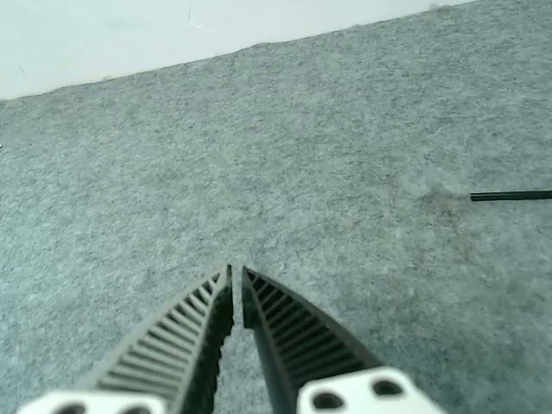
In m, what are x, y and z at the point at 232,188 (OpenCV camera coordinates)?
(-0.033, -0.015, 0.306)

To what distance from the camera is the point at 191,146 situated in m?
0.354

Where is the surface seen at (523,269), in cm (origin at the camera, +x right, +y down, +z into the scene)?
(13.6, 3.4, 21.2)

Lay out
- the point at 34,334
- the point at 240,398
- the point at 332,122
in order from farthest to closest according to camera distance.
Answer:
the point at 332,122, the point at 34,334, the point at 240,398

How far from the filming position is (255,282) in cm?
12.2

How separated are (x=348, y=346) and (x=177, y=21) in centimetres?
42.9

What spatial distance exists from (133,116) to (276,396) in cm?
38.5

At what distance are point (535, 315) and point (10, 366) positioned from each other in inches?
12.26

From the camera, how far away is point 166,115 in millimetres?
397

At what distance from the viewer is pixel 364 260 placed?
23.7cm

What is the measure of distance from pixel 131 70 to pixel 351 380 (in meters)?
0.482

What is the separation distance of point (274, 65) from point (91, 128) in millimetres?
205

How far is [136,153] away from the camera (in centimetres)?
36.8

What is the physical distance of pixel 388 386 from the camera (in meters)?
0.075

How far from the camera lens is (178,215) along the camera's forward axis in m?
0.302

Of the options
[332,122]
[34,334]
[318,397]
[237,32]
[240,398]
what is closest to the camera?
[318,397]

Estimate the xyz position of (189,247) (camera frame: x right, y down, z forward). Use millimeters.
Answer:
(-61, 28, 279)

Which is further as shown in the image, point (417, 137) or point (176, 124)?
point (176, 124)

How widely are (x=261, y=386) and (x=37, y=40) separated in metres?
0.464

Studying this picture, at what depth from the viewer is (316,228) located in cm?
26.2

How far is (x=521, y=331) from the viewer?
192 millimetres

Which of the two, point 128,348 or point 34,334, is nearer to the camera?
point 128,348

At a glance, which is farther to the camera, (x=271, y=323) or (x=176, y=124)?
(x=176, y=124)
